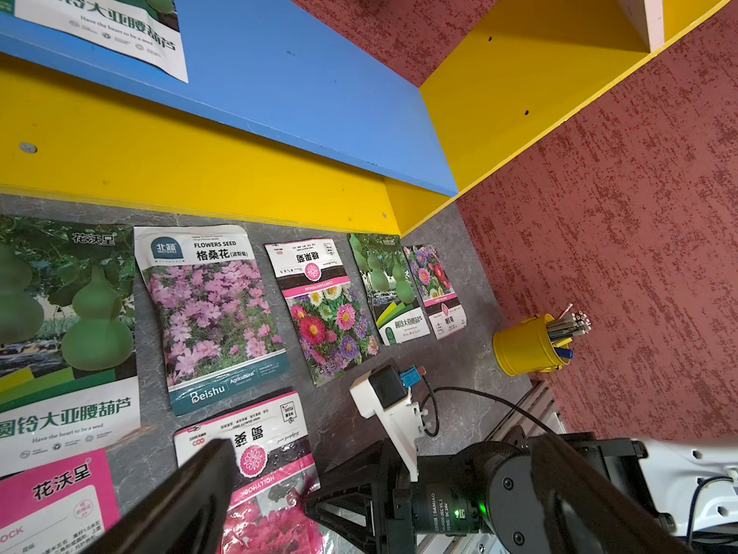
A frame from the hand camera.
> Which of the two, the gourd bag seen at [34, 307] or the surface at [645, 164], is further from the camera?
The surface at [645, 164].
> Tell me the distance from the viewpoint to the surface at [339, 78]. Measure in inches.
Approximately 14.6 inches.
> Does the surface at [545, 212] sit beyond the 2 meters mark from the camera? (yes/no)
No.
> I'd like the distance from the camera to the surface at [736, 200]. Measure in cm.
Approximately 50.7 centimeters.
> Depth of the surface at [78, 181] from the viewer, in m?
Approximately 0.282 meters.
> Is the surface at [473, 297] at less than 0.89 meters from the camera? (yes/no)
Yes.
